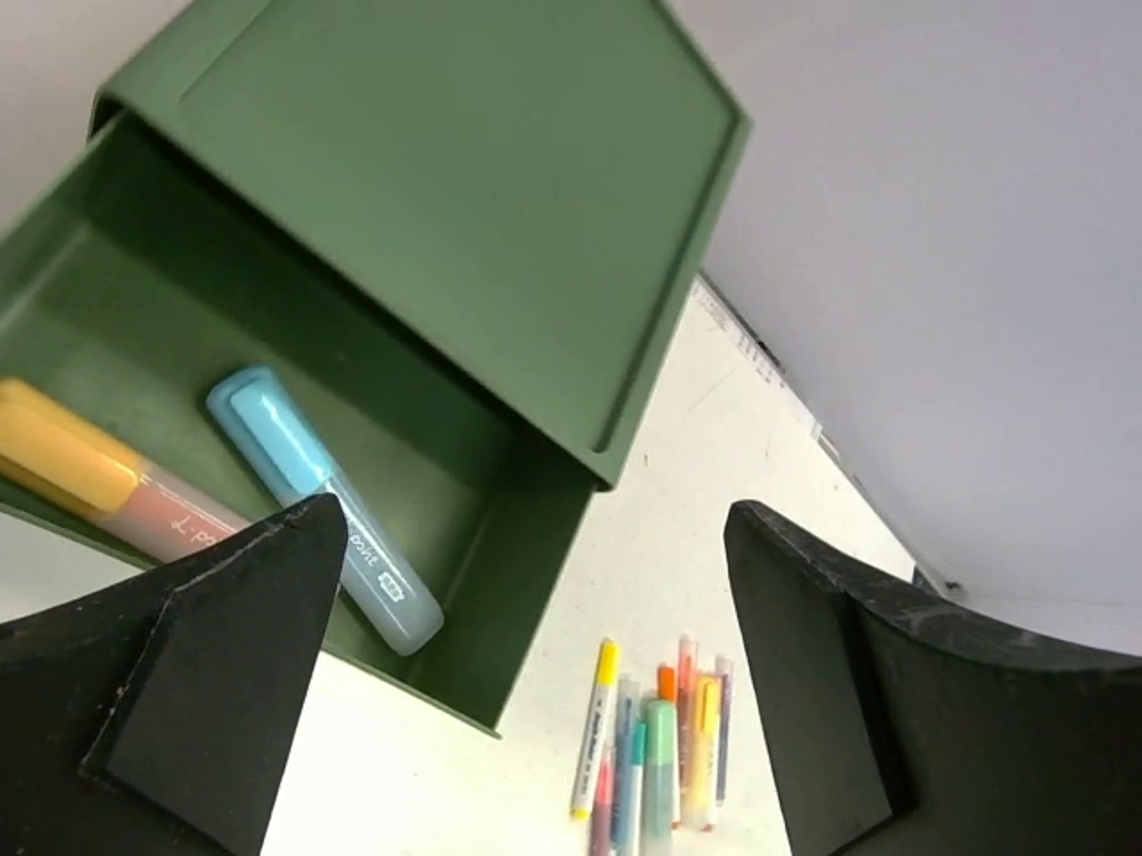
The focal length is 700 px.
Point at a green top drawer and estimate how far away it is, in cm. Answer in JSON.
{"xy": [509, 168], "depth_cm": 23.8}
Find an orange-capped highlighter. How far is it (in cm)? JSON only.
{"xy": [54, 453], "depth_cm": 19.0}
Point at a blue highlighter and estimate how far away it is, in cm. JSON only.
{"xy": [252, 405], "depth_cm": 22.0}
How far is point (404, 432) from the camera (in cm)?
27.6
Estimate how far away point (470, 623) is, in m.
0.263
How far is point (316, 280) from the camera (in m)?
0.258
